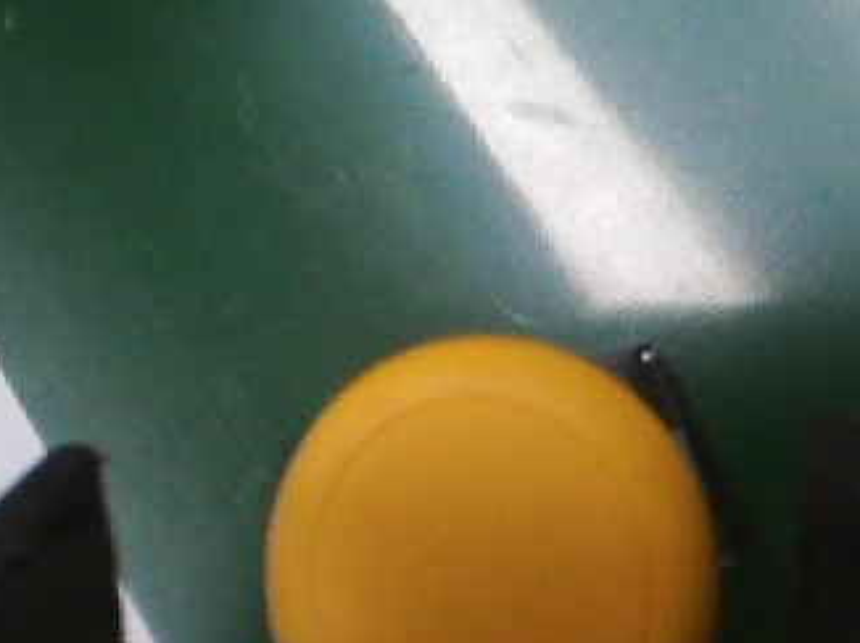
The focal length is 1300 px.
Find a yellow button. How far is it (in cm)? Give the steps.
Location: (491, 552)
Edge pixels: (267, 579), (716, 579)
Span in the image = 716 - 267 = 449 px
Real span ≈ 4.1 cm
Distance = focal length × real span / span in the image = 1300 × 4.1 / 449 = 11.9 cm
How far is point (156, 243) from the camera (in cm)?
19.5
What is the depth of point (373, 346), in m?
0.186
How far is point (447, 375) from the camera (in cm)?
12.1
